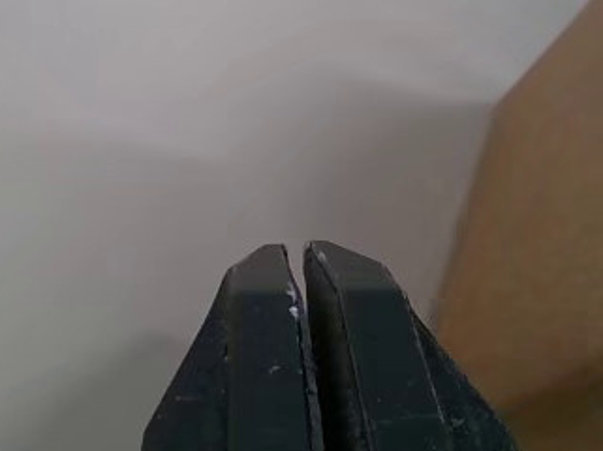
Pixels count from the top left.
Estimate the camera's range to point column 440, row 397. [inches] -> The camera is 2.7 inches from point column 440, row 397.
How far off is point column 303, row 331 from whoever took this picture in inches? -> About 2.8 inches.
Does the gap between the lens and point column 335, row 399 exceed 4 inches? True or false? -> false
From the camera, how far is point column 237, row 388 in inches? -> It's roughly 2.5 inches from the lens.
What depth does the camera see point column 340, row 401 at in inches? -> 2.7 inches.
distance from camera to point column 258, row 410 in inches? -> Somewhere near 2.5 inches.
